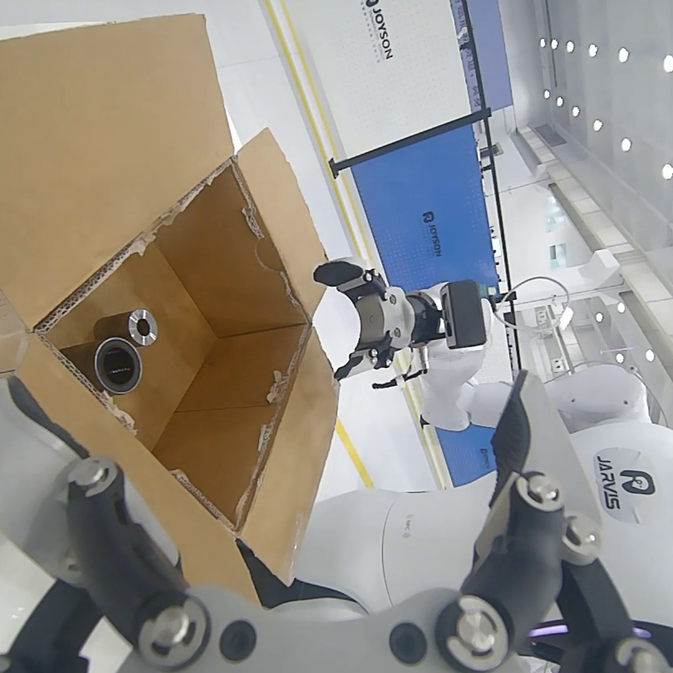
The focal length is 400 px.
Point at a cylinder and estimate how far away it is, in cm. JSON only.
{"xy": [110, 364], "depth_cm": 35.3}
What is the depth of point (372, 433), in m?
3.166
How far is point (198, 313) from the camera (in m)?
0.559
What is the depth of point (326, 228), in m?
2.845
